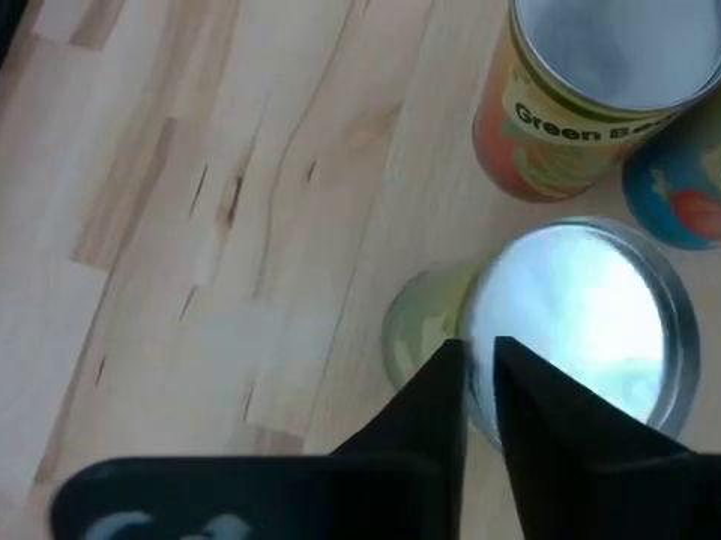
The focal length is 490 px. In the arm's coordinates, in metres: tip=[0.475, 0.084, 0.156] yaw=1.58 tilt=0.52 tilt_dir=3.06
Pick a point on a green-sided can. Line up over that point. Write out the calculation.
Green-sided can: at (580, 323)
Where the gripper would land: (439, 359)
Gap right in the picture: about 0.025 m
Gap up in the picture: about 0.009 m
Picture right, in the arm's axes = (cos(yaw), sin(yaw)) = (cos(1.58), sin(1.58)) = (-0.009, 1.000)
Picture up, in the arm's axes = (-sin(yaw), cos(yaw)) = (-1.000, -0.009)
Move = gap right * picture right + gap up * picture up = 0.025 * (-0.009, 1.000) + 0.009 * (-1.000, -0.009) = (-0.009, 0.025) m
New position = tip + move = (0.475, 0.084) + (-0.009, 0.025) = (0.466, 0.109) m
Length of the move = sqrt((-0.009)^2 + 0.025^2) = 0.027 m
Lined up already (within 0.02 m)? 0.027 >= 0.02, so no
